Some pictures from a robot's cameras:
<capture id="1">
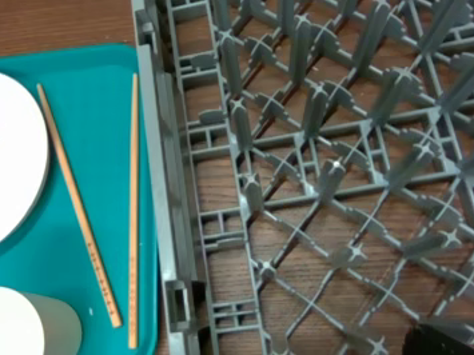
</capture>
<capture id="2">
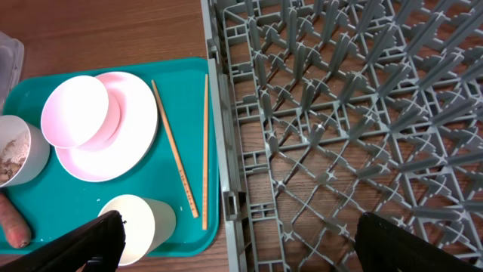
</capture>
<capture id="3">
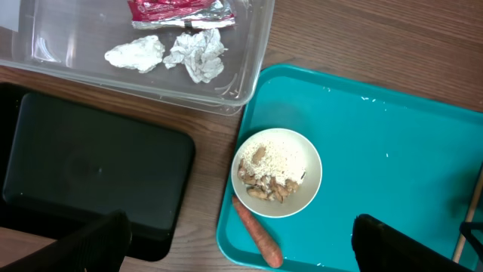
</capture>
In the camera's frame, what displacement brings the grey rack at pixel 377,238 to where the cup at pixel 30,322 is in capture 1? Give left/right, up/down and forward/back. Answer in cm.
24.4 left, 4.8 down and 5.3 back

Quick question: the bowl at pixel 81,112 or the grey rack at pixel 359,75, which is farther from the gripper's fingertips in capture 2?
bowl

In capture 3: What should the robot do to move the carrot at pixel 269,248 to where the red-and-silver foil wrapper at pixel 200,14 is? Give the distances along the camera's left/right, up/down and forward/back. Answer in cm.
9.0 left, 31.3 up and 4.9 back

